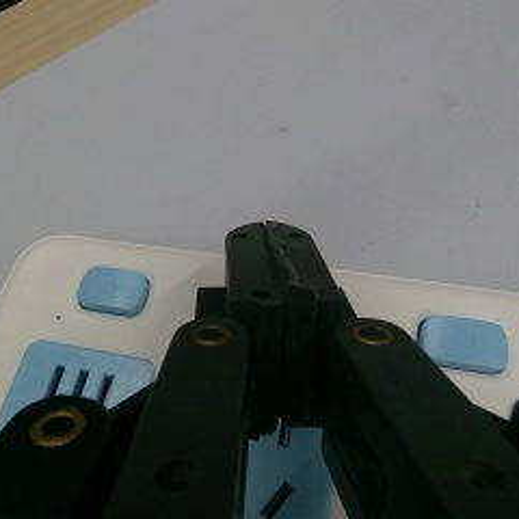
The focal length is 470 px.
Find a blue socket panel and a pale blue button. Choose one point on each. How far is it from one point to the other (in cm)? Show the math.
Blue socket panel: pixel (87, 381), depth: about 11.0 cm
Pale blue button: pixel (115, 288), depth: about 12.0 cm
Gap across the image: about 2.2 cm
Depth gap = 12.0 - 11.0 = 1.0 cm
Distance = sqrt(gap across the image^2 + depth gap^2) = sqrt(2.2^2 + 1.0^2) = 2.4 cm
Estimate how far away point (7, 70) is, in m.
0.250
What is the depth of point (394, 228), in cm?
15.5
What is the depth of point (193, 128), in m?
0.188
